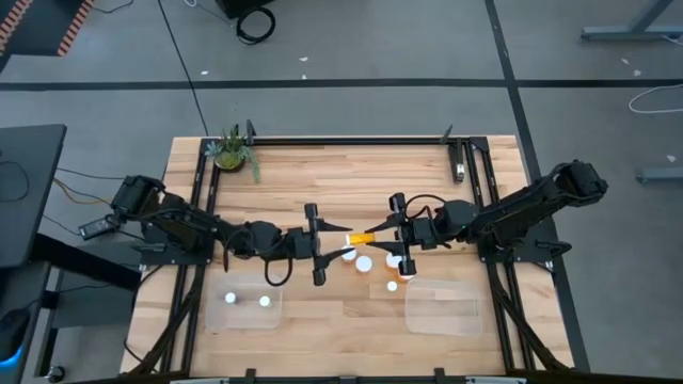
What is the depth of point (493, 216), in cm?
75.0
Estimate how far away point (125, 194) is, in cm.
66.5
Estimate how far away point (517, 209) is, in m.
0.718
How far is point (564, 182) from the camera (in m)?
0.724
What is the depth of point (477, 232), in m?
0.763
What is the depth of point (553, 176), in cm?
69.4
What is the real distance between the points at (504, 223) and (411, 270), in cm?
33.7
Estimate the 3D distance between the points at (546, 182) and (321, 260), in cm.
49.2
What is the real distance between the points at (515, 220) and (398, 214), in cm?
34.4
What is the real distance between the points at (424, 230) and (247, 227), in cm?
36.2
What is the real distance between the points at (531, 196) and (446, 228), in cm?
18.4
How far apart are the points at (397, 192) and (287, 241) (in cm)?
26.5
